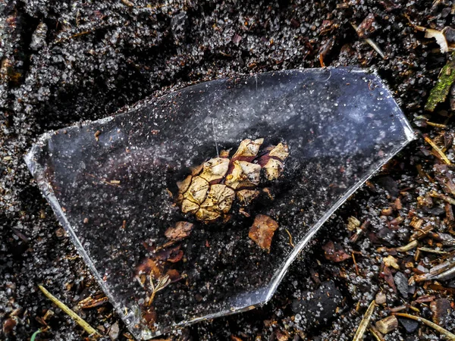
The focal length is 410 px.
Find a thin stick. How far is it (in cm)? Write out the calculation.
Position in the image: (69, 312)
Opposite edges: (38, 286), (99, 334)
Apparent size = sqrt((99 - 38)^2 + (334 - 286)^2) = 78 px
Actual size: about 2.5 cm
Distance from the camera = focal length * actual size / apparent size = 410 * 2.5 / 78 = 13.1 cm
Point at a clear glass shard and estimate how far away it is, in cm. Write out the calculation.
Position in the image: (220, 192)
Opposite edges: (77, 244), (399, 111)
Apparent size = sqrt((399 - 77)^2 + (244 - 111)^2) = 348 px
Actual size: about 10.8 cm
Distance from the camera = focal length * actual size / apparent size = 410 * 10.8 / 348 = 12.7 cm
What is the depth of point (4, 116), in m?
0.131
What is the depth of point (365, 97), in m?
0.129
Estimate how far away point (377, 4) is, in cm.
13.0
